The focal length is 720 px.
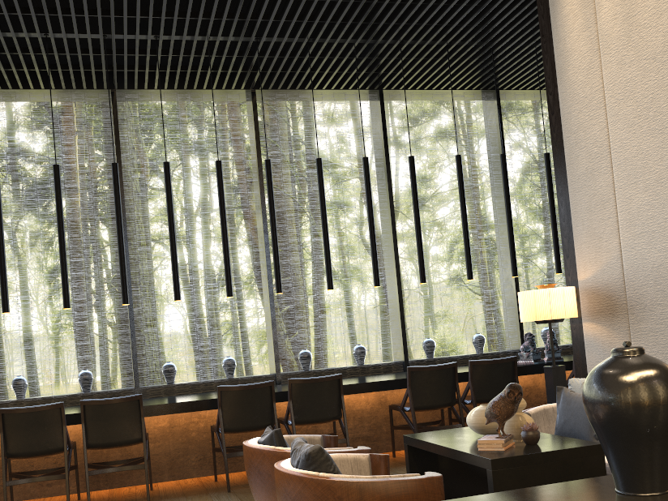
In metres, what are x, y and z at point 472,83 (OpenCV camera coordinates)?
(1.60, -1.93, 8.63)

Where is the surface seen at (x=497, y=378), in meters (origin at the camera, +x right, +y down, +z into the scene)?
(1.43, 1.12, 6.26)

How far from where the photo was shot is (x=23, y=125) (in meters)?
19.8

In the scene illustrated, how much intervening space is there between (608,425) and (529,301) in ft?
8.54

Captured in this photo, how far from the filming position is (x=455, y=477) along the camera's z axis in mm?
4103

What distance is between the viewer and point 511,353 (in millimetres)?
8580

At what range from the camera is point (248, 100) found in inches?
326

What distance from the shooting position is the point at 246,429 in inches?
222

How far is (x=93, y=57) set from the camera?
7392 mm

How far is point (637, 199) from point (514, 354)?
440 cm

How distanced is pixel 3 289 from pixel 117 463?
5.81 ft

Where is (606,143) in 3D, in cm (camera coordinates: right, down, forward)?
(175, -68, 475)

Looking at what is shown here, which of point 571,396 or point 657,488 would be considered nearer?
point 657,488

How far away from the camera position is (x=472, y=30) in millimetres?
7260

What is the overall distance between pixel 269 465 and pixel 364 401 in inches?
129

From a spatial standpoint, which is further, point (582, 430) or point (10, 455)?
point (10, 455)

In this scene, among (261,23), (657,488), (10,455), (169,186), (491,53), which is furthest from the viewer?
(491,53)

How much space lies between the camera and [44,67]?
23.4 feet

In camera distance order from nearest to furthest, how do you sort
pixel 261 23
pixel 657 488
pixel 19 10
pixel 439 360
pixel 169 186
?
pixel 657 488, pixel 19 10, pixel 169 186, pixel 261 23, pixel 439 360

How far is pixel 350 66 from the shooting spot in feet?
25.2

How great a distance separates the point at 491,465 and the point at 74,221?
18.5m

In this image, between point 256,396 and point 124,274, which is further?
point 124,274

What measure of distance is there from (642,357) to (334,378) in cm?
368
